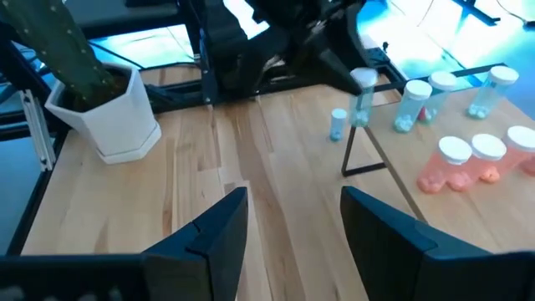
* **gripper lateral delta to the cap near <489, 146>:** right by 17.8 cm
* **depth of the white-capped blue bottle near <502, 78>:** 29.4 cm
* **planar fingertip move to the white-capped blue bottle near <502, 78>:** right by 24.1 cm and up by 2.7 cm
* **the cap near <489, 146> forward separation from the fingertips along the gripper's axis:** 12.4 cm
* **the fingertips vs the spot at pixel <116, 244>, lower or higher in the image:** higher
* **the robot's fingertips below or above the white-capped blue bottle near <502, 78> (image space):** below
